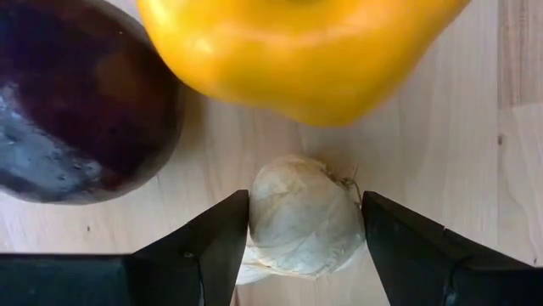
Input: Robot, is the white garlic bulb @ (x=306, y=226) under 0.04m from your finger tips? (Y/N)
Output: Y.
